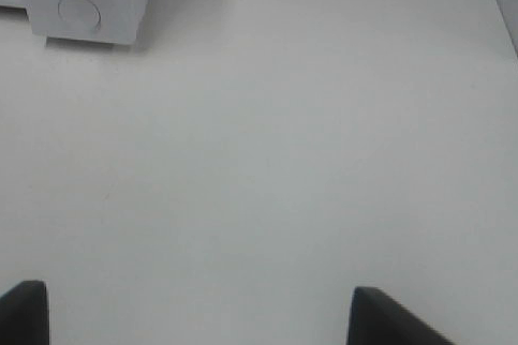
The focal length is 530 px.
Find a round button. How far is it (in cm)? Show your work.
Pixel: (78, 11)
Edges: (59, 12), (99, 12)
Size in pixels = 99 - 59 = 40 px
True size ~ 3.0 cm
Distance = focal length * true size / size in pixels = 530 * 3.0 / 40 = 39.8 cm
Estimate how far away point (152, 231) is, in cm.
34.5
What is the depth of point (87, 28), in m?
0.420
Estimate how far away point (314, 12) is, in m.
0.472
